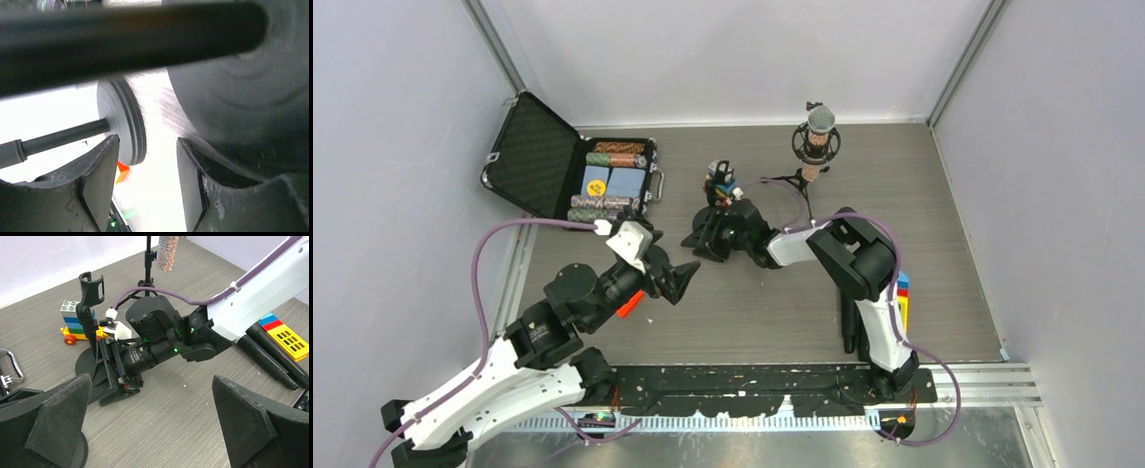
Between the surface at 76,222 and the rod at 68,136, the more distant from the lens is the rod at 68,136.
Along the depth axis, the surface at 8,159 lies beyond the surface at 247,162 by 10.2 cm.
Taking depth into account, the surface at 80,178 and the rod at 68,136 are 15.6 cm apart.
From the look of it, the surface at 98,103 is 24.5 cm from the camera.
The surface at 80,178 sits 7.2 cm from the camera.
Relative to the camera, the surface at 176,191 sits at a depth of 17.5 cm.
